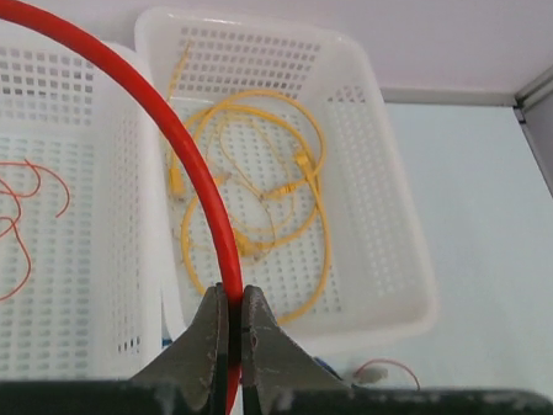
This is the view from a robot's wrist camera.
Query: From this vantage point, how far off is the white perforated plastic baskets at pixel 392,251? Use a full sentence.
Result: The z-distance from the camera to the white perforated plastic baskets at pixel 392,251 is 50.1 centimetres.
Query: Which is the more distant of the spot at pixel 492,65 and the spot at pixel 405,317? Use a full sentence.
Result: Out of the spot at pixel 492,65 and the spot at pixel 405,317, the one further from the camera is the spot at pixel 492,65.
Query: Camera-to-spot at pixel 318,339 range? Use a full sentence.
Result: The spot at pixel 318,339 lies at roughly 39.3 centimetres from the camera.
Query: What distance is the spot at pixel 525,9 from the camera at? Use a full sentence.
Result: The depth of the spot at pixel 525,9 is 65.3 centimetres.
